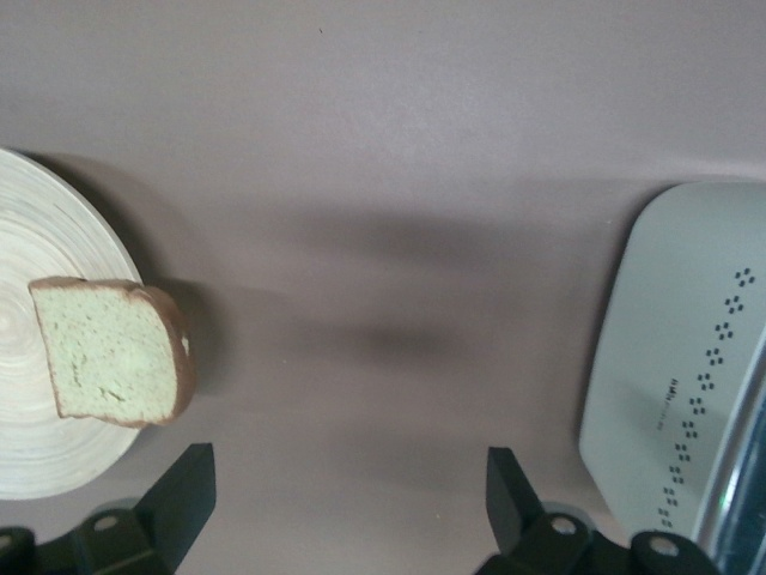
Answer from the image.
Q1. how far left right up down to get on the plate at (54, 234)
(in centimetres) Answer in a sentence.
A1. Depth aside, aligning with the plate needs a move of 25.1 centimeters to the left and 8.0 centimeters up.

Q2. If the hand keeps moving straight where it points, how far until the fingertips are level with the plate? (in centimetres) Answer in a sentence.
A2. In the pointing direction, the distance still to close between the jaws and the plate is 21.5 centimeters.

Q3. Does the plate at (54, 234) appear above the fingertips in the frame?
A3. Yes.

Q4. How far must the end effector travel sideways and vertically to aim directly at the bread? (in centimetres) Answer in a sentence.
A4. To point right at the bread, I need to shift 18.8 centimeters to the left and 0.3 centimeters up.

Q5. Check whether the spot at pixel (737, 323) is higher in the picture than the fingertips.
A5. Yes.

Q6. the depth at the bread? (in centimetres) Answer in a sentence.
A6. The range from the camera to the bread is 34.0 centimeters.

